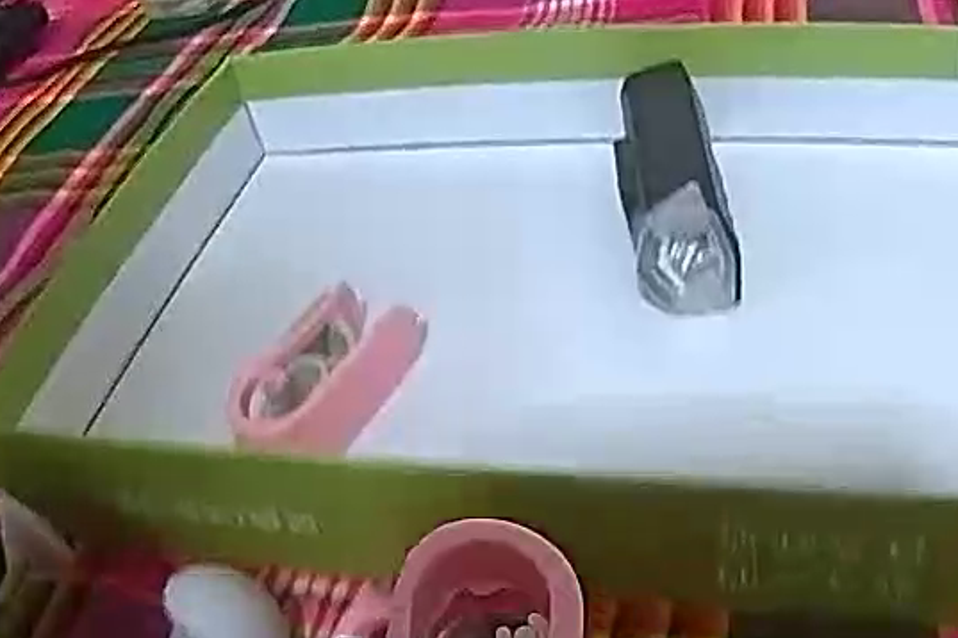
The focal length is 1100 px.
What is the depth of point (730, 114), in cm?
27.5
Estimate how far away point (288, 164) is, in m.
0.317
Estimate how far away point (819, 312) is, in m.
0.231
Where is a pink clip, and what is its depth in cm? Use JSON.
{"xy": [336, 368], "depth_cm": 22.7}
